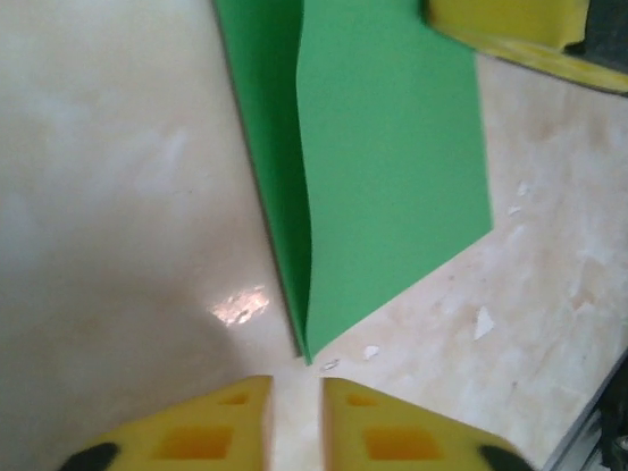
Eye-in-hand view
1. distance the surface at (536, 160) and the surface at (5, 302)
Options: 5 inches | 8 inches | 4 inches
8 inches
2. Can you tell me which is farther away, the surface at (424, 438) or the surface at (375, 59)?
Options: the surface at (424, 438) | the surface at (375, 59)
the surface at (375, 59)
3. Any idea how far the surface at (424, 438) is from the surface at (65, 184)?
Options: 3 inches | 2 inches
3 inches
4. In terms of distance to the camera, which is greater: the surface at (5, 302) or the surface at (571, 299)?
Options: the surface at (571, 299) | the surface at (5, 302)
the surface at (571, 299)
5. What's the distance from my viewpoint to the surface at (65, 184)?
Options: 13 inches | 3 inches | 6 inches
3 inches
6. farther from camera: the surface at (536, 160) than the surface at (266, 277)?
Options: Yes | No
Yes
